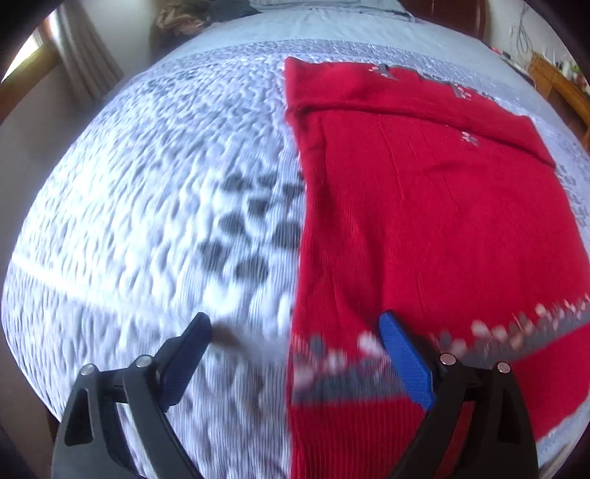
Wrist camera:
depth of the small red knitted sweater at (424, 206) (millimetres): 143
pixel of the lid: not in view
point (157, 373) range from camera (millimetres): 61
